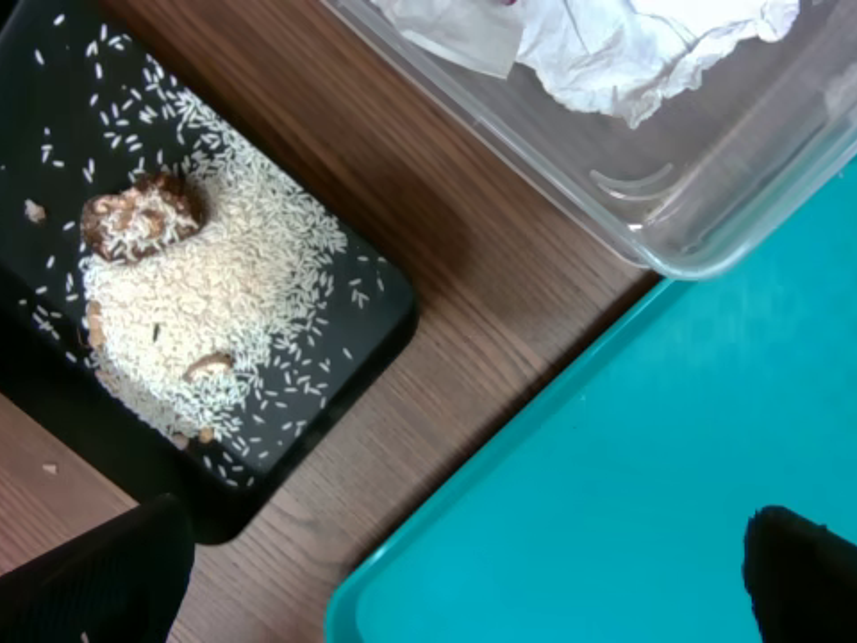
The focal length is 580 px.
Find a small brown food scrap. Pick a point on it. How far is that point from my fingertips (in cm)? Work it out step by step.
Where the fingertips would meet: at (464, 529), depth ≈ 9.5 cm
Small brown food scrap: at (141, 220), depth ≈ 28.3 cm
Forward = object depth - fingertip depth = 28.3 - 9.5 = 18.8 cm
Right of the fingertips ≈ -16.1 cm
Down from the fingertips ≈ -8.4 cm
Total distance = √(forward² + right² + down²) = √(18.8² + (-16.1)² + (-8.4)²) = 26.1 cm
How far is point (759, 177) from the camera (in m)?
0.278
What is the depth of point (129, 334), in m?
0.320
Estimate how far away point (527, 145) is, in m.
0.280
